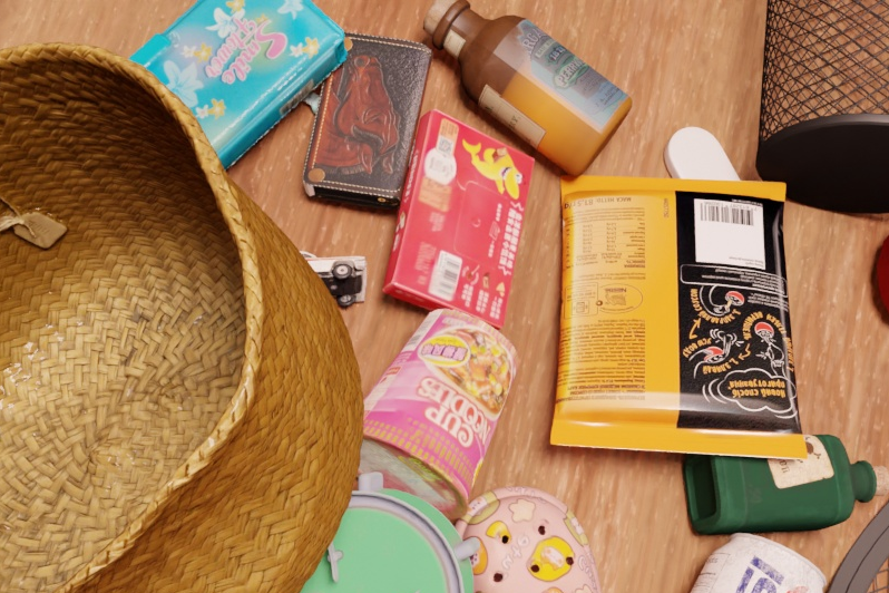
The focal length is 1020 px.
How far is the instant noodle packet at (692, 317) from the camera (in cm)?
69.7
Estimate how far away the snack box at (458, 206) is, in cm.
70.5
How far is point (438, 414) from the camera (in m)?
0.606
